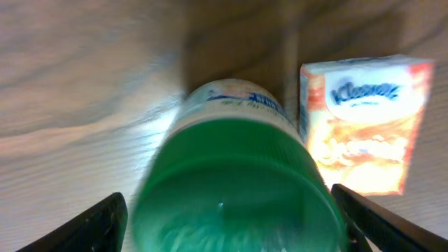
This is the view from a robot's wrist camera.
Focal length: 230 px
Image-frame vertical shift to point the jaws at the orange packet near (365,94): Up.
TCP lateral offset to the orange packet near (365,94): 70 mm to the right.
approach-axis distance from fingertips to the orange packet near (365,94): 35 mm.
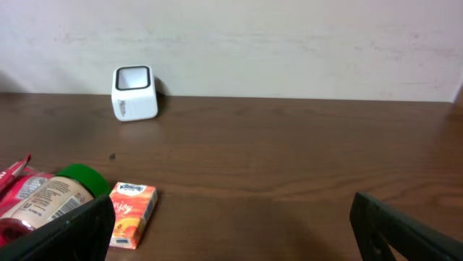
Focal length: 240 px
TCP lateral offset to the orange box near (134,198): 115 mm to the left.
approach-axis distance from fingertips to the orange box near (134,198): 147 mm.
